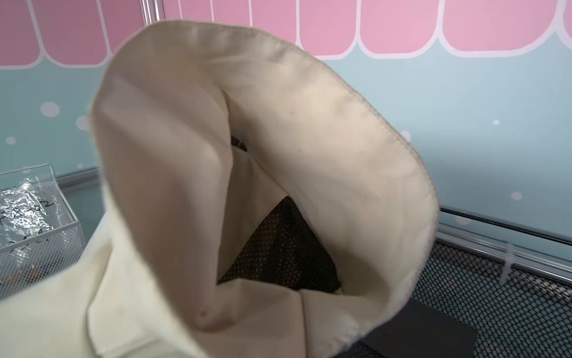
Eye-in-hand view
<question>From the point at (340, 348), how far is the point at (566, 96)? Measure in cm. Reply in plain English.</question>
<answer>The point at (566, 96) lies at a distance from the point at (340, 348) of about 33.7 cm.</answer>
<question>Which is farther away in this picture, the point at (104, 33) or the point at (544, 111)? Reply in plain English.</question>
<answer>Of the point at (104, 33) and the point at (544, 111), the more remote from the camera is the point at (104, 33).</answer>
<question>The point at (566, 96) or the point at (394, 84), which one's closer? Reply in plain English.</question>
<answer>Of the point at (394, 84) and the point at (566, 96), the shallower in depth is the point at (566, 96).</answer>
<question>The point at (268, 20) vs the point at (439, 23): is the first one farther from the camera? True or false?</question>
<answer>true</answer>
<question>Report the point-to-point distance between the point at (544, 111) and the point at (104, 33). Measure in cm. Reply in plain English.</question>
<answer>The estimated distance from the point at (104, 33) to the point at (544, 111) is 74.9 cm.</answer>
